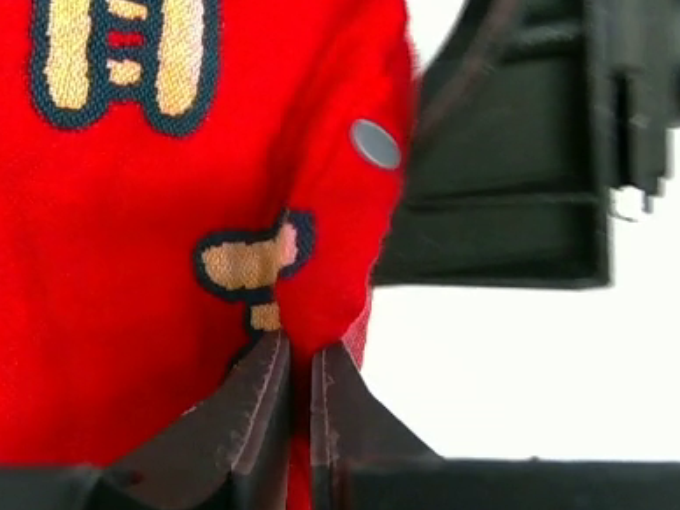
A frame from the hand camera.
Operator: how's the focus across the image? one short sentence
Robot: The nearby fabric is fairly clear, while the background on the right is blurry.
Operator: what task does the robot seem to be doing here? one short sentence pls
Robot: The gripper seems to be grasping or handling a piece of red fabric.
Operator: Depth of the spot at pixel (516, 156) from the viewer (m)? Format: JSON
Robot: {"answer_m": 0.178}
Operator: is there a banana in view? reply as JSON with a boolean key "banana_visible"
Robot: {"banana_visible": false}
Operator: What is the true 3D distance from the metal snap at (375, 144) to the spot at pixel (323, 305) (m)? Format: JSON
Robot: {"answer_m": 0.045}
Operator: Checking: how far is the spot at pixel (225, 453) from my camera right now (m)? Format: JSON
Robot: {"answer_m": 0.083}
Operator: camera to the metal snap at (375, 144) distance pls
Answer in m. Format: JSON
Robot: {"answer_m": 0.159}
